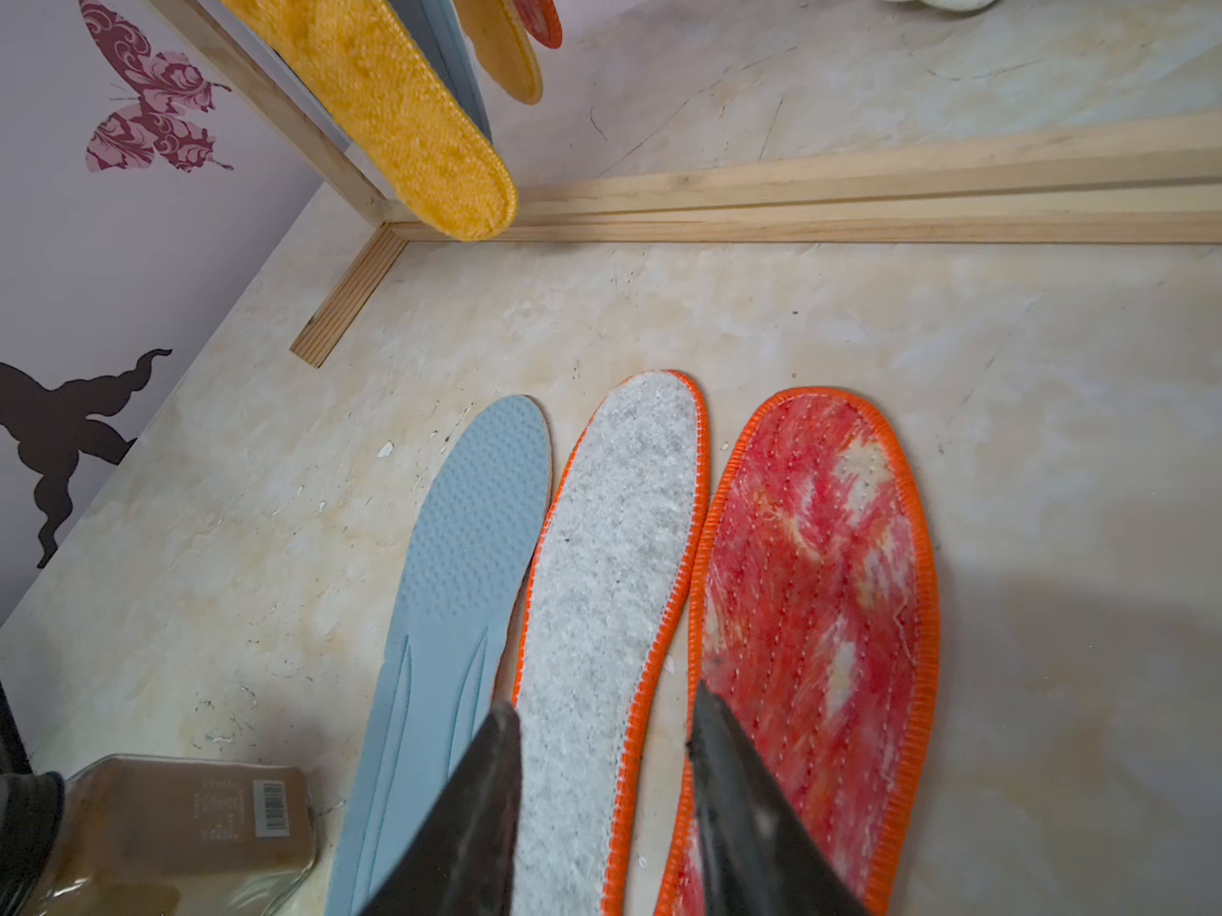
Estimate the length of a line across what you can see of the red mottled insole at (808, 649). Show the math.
Physical size ≈ 7.3 cm
Opposite edges: (691, 647), (936, 652)
Size in the image = √((936 - 691)² + (652 - 647)²) = 245 px
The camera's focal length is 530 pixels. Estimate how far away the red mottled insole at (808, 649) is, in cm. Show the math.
Depth = focal length × physical size / size in the image = 530 × 7.3 / 245 = 15.8 cm
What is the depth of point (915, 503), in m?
0.170
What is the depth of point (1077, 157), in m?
0.169
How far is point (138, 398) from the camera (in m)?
0.634
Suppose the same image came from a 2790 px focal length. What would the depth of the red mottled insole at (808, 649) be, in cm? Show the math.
Depth = focal length × physical size / size in the image = 2790 × 7.3 / 245 = 83.1 cm
